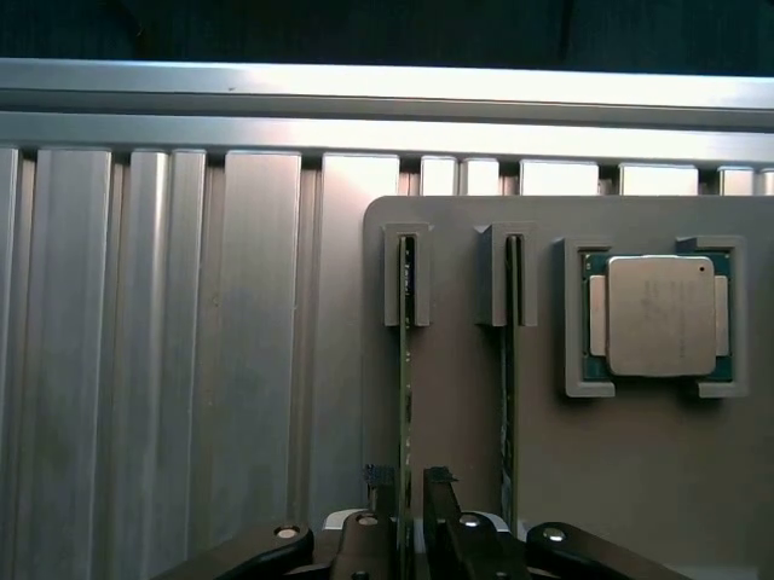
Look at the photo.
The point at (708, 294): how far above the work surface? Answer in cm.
around 2.2 centimeters
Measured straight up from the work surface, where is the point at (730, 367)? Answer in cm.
around 1.9 centimeters
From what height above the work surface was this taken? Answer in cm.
around 19.1 centimeters
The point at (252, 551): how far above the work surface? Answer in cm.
around 10.9 centimeters
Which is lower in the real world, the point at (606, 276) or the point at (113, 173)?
the point at (113, 173)
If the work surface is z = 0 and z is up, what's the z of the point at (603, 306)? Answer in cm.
around 2.1 centimeters
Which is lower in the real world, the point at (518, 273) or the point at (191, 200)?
the point at (191, 200)
